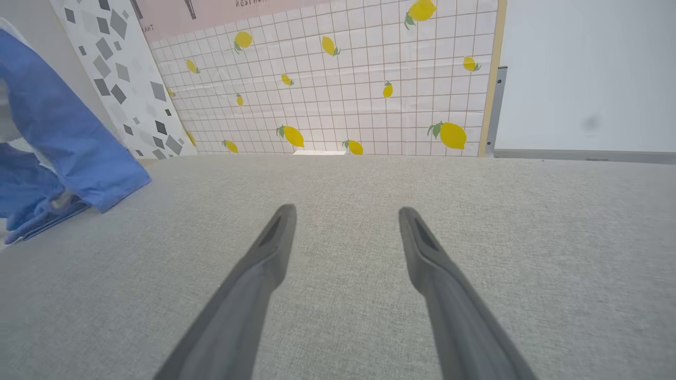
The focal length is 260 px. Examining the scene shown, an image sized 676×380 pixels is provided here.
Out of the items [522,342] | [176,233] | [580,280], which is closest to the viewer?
[522,342]

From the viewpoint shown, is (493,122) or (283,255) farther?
(493,122)

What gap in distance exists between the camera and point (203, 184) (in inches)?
15.99

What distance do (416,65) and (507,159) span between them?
1.713ft

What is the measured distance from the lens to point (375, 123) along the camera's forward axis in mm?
905

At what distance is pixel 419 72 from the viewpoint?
77.3 cm

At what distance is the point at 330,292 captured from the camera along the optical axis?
0.208 m

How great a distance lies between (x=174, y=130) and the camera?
1245mm

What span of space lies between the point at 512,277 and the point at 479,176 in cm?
15.9

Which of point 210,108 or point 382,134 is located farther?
point 210,108

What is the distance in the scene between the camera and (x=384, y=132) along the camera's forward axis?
2.990 ft

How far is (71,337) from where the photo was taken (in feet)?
0.695

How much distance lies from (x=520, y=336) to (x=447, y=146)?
78.2cm

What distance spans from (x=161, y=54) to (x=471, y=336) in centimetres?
136.2

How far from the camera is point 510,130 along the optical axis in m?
0.935

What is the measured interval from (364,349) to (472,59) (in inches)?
31.39

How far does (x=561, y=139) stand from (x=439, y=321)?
1.139 m

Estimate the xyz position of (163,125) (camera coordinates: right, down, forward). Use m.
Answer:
(-0.851, -0.311, 1.253)

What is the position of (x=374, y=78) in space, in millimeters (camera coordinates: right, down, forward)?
(116, -353, 825)

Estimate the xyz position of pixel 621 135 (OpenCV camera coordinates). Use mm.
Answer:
(943, -180, 827)

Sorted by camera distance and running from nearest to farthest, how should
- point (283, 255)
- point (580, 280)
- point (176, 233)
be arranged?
point (283, 255)
point (580, 280)
point (176, 233)

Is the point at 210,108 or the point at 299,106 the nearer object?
the point at 299,106

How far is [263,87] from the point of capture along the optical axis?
972 millimetres
